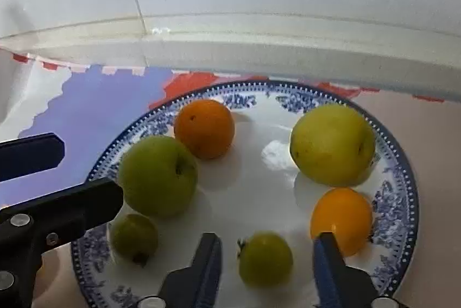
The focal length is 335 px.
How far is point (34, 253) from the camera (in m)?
0.081
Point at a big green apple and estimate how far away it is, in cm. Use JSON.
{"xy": [157, 176], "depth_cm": 17.3}
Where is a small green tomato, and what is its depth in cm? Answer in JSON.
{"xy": [134, 239], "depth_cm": 16.9}
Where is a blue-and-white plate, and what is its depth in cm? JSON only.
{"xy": [398, 213], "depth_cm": 17.3}
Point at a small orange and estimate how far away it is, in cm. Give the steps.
Pixel: (341, 220)
Opposite edges: (315, 204), (370, 234)
Apparent span = √((370 − 315)² + (234 − 204)²) = 63 px
Physical span ≈ 3.2 cm
Depth = focal length × physical span / apparent span = 335 × 3.2 / 63 = 17.0 cm
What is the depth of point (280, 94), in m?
0.257
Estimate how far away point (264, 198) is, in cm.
20.1
